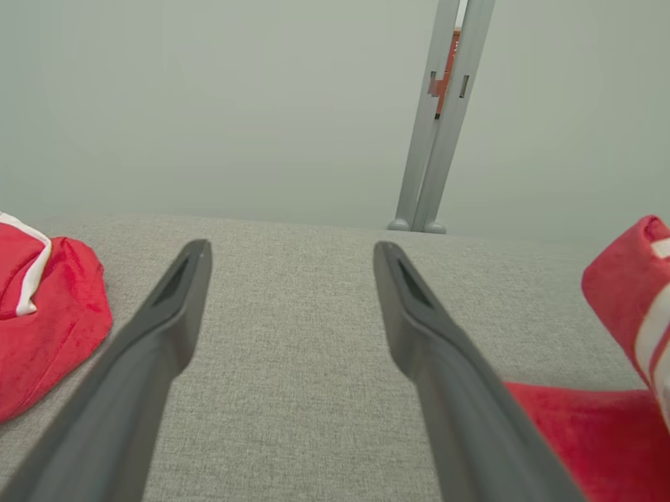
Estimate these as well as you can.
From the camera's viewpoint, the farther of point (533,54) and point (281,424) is point (533,54).
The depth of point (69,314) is 24.5 centimeters.
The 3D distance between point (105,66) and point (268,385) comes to 62.3 centimeters.
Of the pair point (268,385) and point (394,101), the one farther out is point (394,101).
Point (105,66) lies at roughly 60.3 centimeters from the camera.
